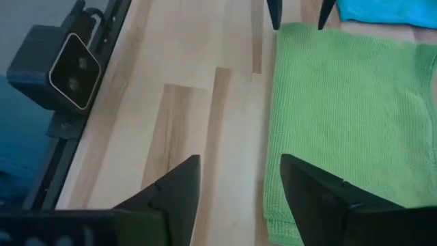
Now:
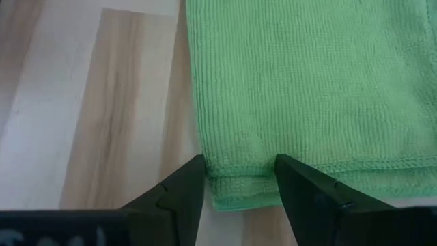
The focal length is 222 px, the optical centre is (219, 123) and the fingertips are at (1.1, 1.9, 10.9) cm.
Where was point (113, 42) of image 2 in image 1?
[171, 106]
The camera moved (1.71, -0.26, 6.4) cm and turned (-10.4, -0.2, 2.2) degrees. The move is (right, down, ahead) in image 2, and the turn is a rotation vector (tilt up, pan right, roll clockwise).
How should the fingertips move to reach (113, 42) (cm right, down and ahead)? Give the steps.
Same point in image 1: (171, 106)
Lens distortion: small
Without the rotation = (171, 106) rotated by (10.4, 0.2, -2.2) degrees = (169, 66)
Parallax in x = 169 − 113 = 56 px
Pixels from centre = 169 − 219 = -50 px
Depth = (focal length × move right − pixels from centre × move ahead) / parallax = (222 × 1.71 − (-50) × 6.4) / 56 = (379.62 − (-320)) / 56 = 699.62 / 56 = 12.5 cm
Right of the camera = (x − centre x) × depth / focal length = (113 − 219) × 12.5 / 222 = -6.0 cm
Down from the camera = (y − centre y) × depth / focal length = (42 − 123) × 12.5 / 222 = -4.6 cm
From the fingertips = (right, down, depth) − fingertips = (-6.0, -4.6, 12.5) − (1.1, 1.9, 10.9) = (-7.1, -6.5, 1.6) cm
Would the fingertips close on that exact spot? no
